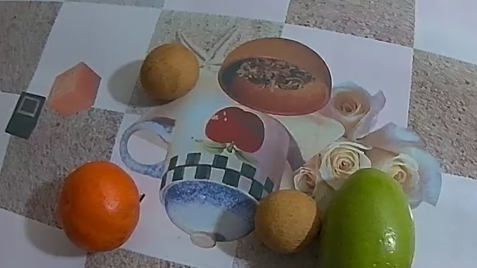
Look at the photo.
If the green fruit at (x=366, y=239) were picked up and set down at the tan round fruit at (x=286, y=222), it would have traveled across the image to the left.
Which way the green fruit at (x=366, y=239) moves to reach the orange at (x=99, y=206), left or right in the image: left.
